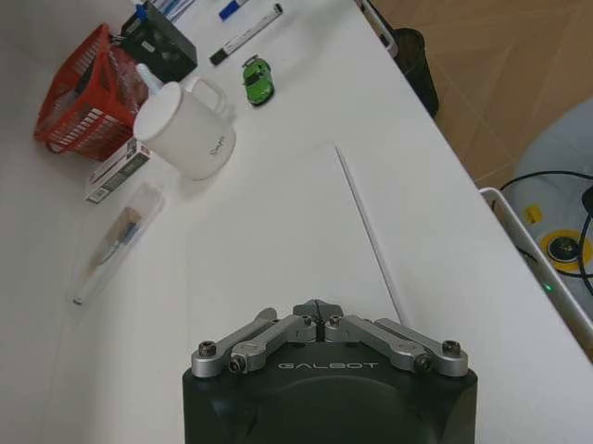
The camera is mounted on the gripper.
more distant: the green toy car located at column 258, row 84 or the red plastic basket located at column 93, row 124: The red plastic basket.
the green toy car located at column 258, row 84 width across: 4.1 cm.
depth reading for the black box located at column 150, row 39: 60.2 cm.
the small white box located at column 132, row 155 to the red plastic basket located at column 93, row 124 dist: 9.6 cm.
